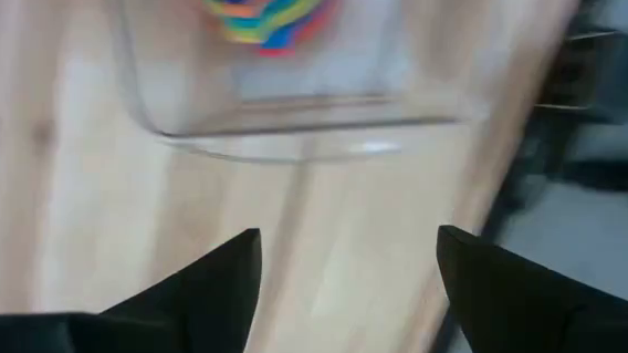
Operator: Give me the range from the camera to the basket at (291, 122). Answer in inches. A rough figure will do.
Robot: approximately 10 inches
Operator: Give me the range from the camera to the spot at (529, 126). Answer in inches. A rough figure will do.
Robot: approximately 10 inches
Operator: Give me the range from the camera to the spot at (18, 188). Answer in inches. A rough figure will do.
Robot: approximately 11 inches
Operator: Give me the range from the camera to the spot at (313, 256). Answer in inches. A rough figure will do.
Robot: approximately 11 inches
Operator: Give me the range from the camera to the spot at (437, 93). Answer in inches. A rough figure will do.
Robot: approximately 10 inches
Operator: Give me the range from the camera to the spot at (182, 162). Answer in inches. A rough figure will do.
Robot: approximately 10 inches
